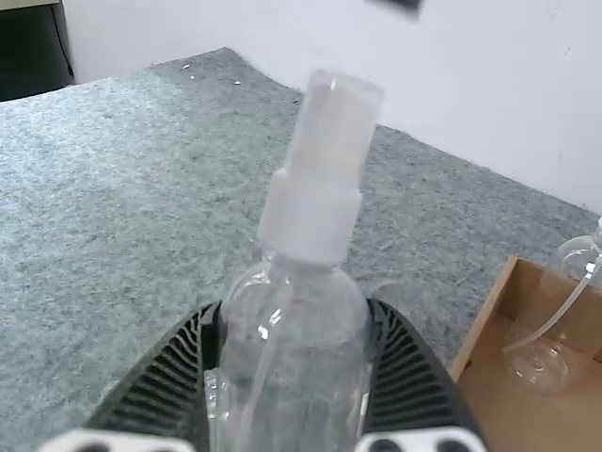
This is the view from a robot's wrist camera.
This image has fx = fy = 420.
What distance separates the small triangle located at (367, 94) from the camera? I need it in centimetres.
I can't tell, because I don't see any small triangle.
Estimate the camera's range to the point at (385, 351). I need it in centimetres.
It's 10.3 centimetres away.
